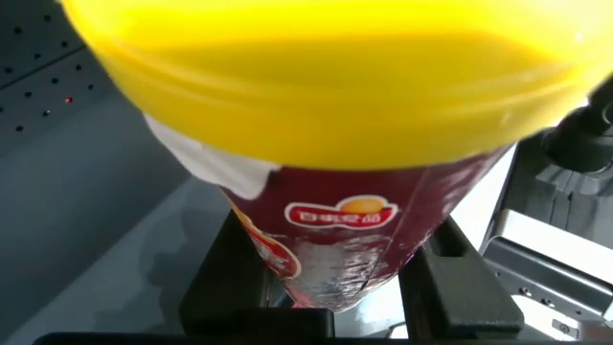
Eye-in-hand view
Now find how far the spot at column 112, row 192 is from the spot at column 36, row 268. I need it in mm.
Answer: 76 millimetres or so.
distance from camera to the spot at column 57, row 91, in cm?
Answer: Maybe 29.6 centimetres.
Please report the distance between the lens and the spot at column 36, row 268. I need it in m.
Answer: 0.232 metres, roughly.
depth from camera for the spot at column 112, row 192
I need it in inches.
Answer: Roughly 10.8 inches.
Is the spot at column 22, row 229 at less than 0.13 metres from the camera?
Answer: Nope.
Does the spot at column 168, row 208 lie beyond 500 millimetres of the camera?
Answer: Nope.
